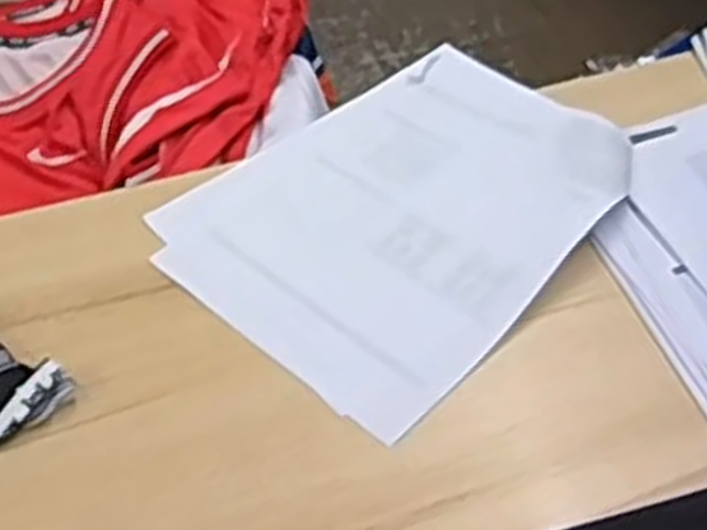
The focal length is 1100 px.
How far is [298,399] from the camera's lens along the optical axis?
2.089ft

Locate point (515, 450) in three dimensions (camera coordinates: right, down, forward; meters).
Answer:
(0.089, 0.102, 0.600)

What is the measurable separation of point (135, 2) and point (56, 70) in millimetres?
95

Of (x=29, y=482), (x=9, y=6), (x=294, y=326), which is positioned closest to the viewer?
(x=29, y=482)

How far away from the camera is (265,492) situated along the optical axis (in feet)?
1.963

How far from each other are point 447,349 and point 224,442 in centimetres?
14.1

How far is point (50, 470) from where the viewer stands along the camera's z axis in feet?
2.021

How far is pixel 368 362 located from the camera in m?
0.649

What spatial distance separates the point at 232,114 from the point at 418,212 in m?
0.251

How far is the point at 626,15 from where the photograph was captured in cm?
223.3

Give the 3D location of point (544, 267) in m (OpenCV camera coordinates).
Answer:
(0.118, 0.002, 0.673)

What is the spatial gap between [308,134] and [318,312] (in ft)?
0.574

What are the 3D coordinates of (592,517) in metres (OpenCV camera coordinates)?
(0.125, 0.132, 0.569)

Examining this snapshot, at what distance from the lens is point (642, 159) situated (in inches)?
28.59

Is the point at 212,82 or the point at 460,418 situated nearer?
the point at 460,418

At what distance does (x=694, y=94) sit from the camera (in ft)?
2.627

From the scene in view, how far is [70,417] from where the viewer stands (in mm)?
638

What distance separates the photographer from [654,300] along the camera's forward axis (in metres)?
0.662

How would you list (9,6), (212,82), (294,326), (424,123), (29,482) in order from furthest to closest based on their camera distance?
(9,6) → (212,82) → (424,123) → (294,326) → (29,482)

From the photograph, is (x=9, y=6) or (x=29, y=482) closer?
(x=29, y=482)

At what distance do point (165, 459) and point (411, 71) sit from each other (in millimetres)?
362

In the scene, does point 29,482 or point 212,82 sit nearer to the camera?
point 29,482
